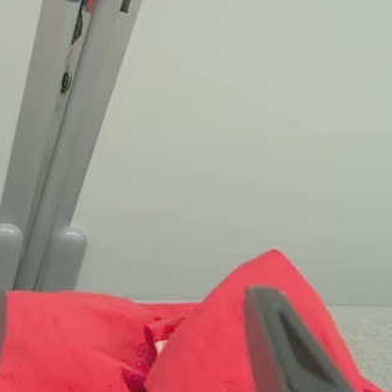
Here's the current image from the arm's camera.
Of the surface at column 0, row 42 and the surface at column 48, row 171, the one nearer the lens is the surface at column 0, row 42.
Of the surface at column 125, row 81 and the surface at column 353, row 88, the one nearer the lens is the surface at column 125, row 81.
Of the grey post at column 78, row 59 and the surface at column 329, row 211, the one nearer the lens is the grey post at column 78, row 59.
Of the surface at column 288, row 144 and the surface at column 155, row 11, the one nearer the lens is the surface at column 155, row 11.
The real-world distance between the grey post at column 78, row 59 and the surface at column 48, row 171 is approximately 10.8 centimeters.
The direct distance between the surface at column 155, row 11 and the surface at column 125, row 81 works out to 6.2 centimeters.
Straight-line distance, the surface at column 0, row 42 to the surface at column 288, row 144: 30.4 centimeters.
